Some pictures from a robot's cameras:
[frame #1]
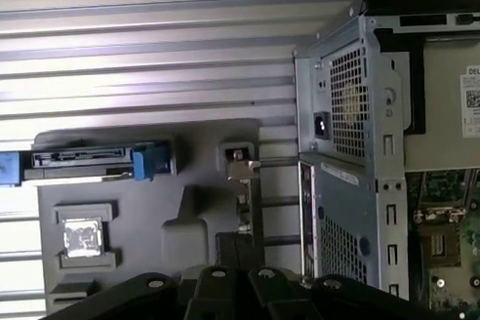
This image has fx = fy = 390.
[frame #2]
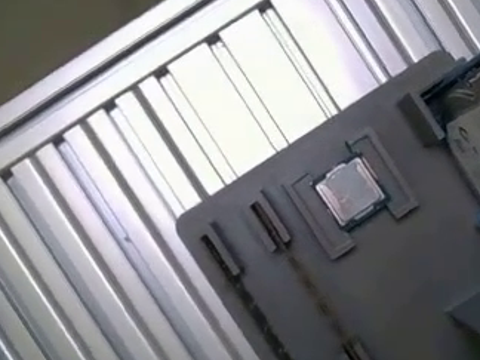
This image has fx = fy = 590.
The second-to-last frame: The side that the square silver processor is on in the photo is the left.
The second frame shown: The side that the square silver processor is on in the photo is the right.
